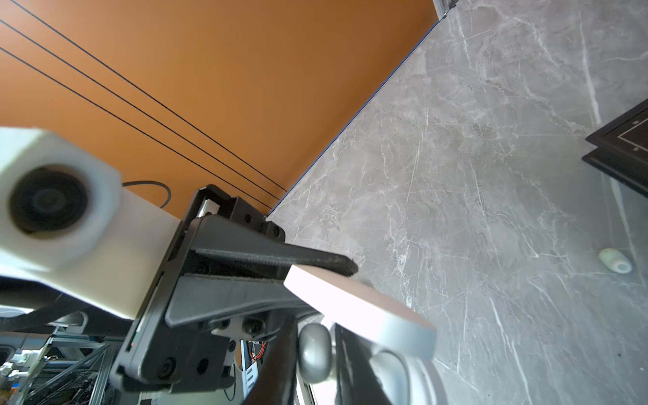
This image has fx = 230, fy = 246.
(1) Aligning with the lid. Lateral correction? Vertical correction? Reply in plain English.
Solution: The gripper is lined up with the lid once it moves 0.011 m to the right and 0.031 m up.
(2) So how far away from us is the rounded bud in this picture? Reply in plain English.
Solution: The distance from the camera to the rounded bud comes out to 0.079 m.
